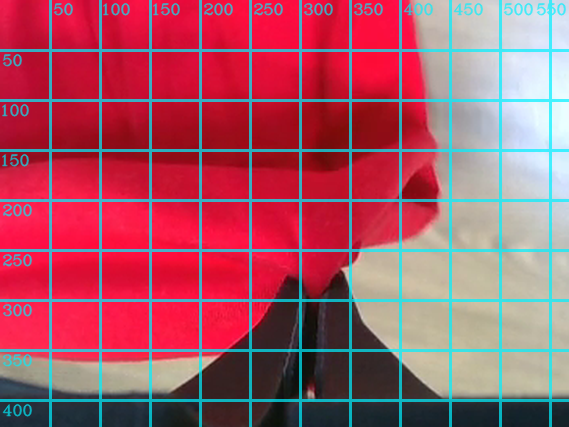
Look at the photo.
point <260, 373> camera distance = 8.8 centimetres
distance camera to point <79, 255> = 17.6 centimetres
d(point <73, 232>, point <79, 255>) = 0.8 centimetres
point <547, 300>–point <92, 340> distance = 24.1 centimetres
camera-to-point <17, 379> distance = 42.9 centimetres
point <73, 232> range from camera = 17.1 centimetres
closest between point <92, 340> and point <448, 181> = point <92, 340>
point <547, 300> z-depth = 32.5 centimetres
